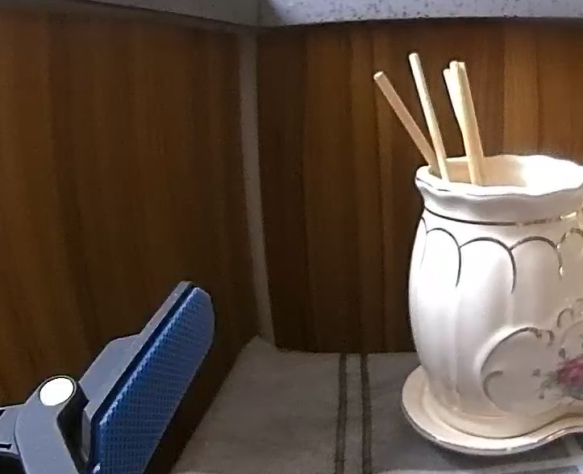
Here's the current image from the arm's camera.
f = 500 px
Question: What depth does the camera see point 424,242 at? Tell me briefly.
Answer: Point 424,242 appears at a camera distance of 221mm.

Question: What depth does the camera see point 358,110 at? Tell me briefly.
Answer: Point 358,110 appears at a camera distance of 455mm.

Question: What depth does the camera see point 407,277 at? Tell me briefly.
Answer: Point 407,277 appears at a camera distance of 485mm.

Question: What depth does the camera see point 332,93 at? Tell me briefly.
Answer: Point 332,93 appears at a camera distance of 460mm.

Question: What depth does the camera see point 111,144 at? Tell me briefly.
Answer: Point 111,144 appears at a camera distance of 336mm.

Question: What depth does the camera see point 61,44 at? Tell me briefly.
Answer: Point 61,44 appears at a camera distance of 277mm.

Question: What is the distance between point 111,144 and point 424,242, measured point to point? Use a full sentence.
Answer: The segment joining point 111,144 and point 424,242 has a length of 231mm.

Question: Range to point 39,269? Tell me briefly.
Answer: The camera depth at point 39,269 is 285mm.

